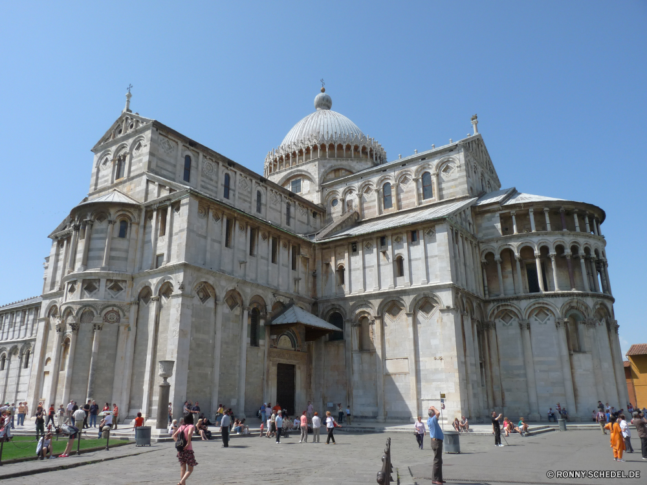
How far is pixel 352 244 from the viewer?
119ft

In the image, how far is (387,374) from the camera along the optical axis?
106 ft

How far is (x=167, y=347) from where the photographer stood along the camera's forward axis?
26.2 metres

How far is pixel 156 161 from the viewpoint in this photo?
32.6m

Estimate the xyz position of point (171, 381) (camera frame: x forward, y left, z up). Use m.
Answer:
(25.45, 7.65, -6.97)

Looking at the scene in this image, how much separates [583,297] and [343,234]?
17.3 m

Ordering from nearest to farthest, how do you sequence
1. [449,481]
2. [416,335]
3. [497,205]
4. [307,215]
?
[449,481], [416,335], [497,205], [307,215]

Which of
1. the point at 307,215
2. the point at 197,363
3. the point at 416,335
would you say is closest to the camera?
the point at 197,363

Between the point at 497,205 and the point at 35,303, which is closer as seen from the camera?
the point at 497,205

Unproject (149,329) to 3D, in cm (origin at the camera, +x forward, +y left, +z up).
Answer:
(2756, 945, -473)

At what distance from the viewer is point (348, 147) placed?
162 ft

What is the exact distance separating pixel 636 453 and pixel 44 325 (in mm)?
33804

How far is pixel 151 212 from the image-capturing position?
3048 cm

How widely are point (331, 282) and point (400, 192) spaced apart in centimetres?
1102

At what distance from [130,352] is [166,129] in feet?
47.8

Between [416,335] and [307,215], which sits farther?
[307,215]

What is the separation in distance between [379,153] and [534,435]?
104ft

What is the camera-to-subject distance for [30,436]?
24.5 m

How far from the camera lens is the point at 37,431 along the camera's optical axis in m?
23.2

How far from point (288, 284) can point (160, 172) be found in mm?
11066

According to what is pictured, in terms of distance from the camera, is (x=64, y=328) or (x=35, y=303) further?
(x=35, y=303)

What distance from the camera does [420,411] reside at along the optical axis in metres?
30.5

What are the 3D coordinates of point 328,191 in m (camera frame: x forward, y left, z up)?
(46.62, -0.51, 4.73)
